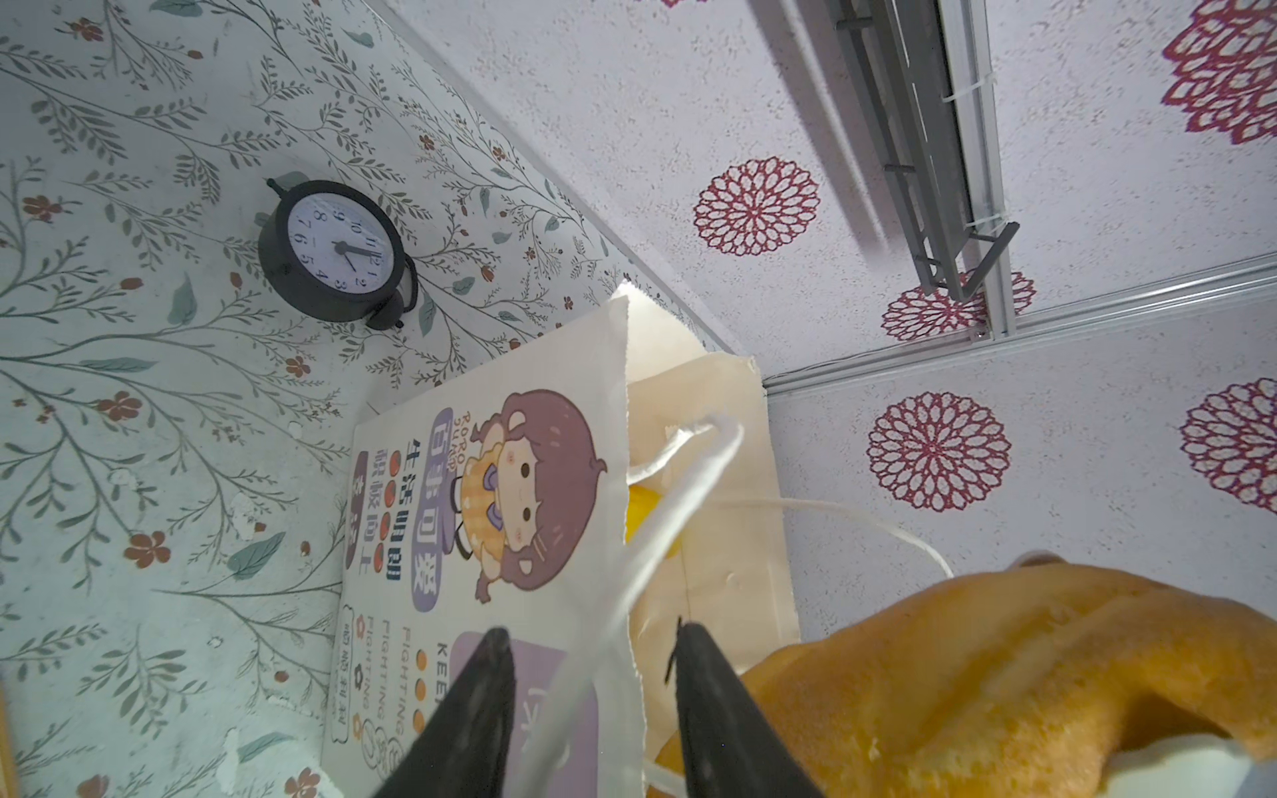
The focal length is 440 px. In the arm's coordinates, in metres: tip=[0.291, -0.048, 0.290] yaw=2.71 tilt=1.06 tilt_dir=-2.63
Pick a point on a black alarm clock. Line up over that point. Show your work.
Black alarm clock: at (330, 245)
Spot straight below the gripper: (264, 590)
Error right in the image ≈ -0.010 m, after correcting for the viewing angle (in raw pixels, the point is right of the landing spot)
Error up in the image ≈ 0.218 m
Image right, in the arm's axes = (cos(yaw), sin(yaw)) = (cos(2.71), sin(2.71)) = (-0.908, 0.418)
Image up, in the arm's axes = (-sin(yaw), cos(yaw)) = (-0.418, -0.908)
Move = error right · image right + error up · image up = -0.010 · (-0.908, 0.418) + 0.218 · (-0.418, -0.908) = (-0.082, -0.202) m
New position = tip + move = (0.291, -0.048) + (-0.082, -0.202) = (0.209, -0.250) m
Distance to move = √((-0.082)² + (-0.202)²) = 0.218 m
Already lined up (within 0.02 m)? 0.218 ≥ 0.02, so no
